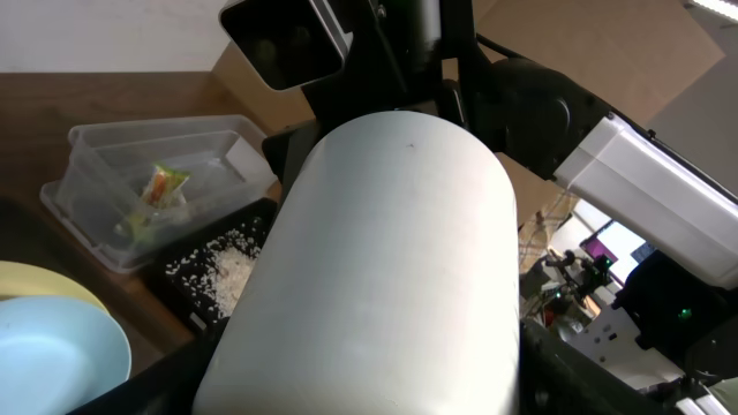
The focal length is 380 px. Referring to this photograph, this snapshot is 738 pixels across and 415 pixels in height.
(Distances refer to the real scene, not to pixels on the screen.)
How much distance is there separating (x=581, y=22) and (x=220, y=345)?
894mm

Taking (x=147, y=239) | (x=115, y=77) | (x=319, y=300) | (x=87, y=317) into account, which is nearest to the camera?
(x=319, y=300)

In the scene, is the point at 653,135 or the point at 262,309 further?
the point at 653,135

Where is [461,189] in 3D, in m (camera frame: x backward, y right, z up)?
(-0.088, 0.021, 0.004)

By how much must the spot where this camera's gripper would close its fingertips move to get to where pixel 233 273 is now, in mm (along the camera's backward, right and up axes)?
(-432, -194, -59)

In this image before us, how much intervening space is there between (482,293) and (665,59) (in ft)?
2.967

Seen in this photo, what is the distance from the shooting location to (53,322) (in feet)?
1.050

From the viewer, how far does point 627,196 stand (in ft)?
0.809

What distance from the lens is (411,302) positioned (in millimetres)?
67

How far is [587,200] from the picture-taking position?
0.253m

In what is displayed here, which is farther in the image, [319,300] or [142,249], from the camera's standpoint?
[142,249]

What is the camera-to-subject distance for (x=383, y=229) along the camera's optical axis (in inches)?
2.99

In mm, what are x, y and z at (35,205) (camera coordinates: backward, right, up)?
(-402, -365, 3)

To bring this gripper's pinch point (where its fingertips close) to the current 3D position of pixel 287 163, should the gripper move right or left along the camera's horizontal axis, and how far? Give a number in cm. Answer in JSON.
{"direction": "left", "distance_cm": 3.4}

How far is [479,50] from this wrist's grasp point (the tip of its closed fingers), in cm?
19.5

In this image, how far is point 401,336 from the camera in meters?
0.063

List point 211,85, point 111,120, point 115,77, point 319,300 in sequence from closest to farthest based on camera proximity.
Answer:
point 319,300
point 111,120
point 115,77
point 211,85

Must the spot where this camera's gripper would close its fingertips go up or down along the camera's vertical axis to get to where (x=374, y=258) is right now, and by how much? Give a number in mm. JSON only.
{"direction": "up", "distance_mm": 24}

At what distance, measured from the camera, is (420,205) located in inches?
3.19

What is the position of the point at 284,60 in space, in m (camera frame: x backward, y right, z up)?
(-0.157, -0.037, 0.062)

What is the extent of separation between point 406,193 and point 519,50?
82.6 centimetres

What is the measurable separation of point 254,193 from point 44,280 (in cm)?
30.1

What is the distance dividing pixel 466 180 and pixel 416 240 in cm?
2.4

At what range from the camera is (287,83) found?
0.540 ft

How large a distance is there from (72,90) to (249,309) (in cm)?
67.5

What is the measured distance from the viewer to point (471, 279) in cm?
7.5

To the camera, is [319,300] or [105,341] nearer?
[319,300]
